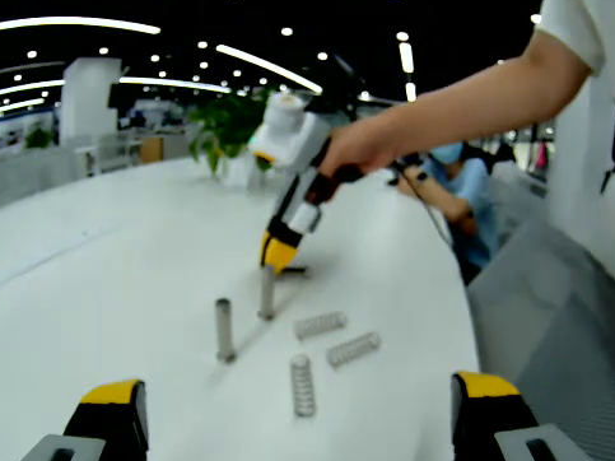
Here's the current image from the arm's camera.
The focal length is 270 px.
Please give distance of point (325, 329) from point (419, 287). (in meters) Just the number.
0.18
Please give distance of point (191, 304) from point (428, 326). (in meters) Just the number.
0.26
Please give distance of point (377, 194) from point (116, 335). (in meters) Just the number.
0.85
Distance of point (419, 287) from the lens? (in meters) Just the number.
0.35
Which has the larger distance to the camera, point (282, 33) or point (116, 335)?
point (282, 33)
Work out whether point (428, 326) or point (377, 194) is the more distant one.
point (377, 194)
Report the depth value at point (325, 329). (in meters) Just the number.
0.25
